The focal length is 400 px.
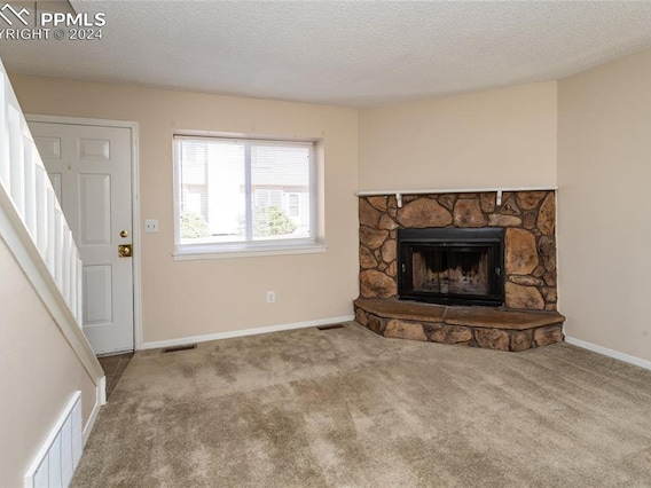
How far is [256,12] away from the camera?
2.22 metres

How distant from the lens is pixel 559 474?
1.72m

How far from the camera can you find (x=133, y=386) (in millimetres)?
2705

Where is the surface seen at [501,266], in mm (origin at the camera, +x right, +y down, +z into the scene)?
(1629, 207, 3706)

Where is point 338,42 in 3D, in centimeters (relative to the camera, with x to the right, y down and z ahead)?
(9, -130, 259)

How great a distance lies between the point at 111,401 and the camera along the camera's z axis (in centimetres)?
248

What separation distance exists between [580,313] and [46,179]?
12.6ft

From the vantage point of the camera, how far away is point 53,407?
63.8 inches

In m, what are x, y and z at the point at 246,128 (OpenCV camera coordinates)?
(-0.73, -1.08, 3.76)

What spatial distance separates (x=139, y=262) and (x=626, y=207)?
390 centimetres

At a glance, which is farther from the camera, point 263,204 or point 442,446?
point 263,204

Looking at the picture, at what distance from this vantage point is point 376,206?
415 cm

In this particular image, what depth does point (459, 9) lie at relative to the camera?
2.21 m

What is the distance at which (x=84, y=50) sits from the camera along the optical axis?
2692 millimetres

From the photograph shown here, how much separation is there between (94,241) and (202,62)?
5.57 ft

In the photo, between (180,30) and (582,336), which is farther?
(582,336)

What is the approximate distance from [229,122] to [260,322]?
191cm

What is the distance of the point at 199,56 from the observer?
2.80 meters

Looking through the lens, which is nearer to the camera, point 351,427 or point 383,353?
point 351,427

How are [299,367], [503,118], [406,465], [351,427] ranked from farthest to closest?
[503,118], [299,367], [351,427], [406,465]

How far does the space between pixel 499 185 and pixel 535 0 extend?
1786 mm

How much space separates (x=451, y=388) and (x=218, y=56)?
274cm

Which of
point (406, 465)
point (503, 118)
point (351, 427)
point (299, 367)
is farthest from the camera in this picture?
point (503, 118)
